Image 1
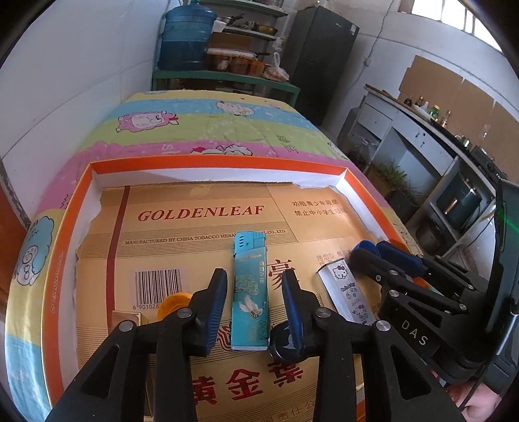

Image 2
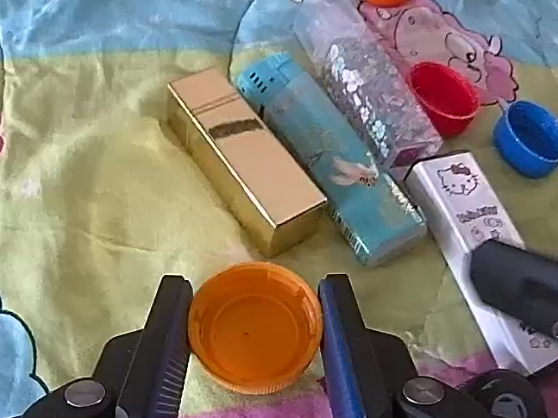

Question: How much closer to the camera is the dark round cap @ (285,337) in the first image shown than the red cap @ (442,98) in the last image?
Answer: 4 inches

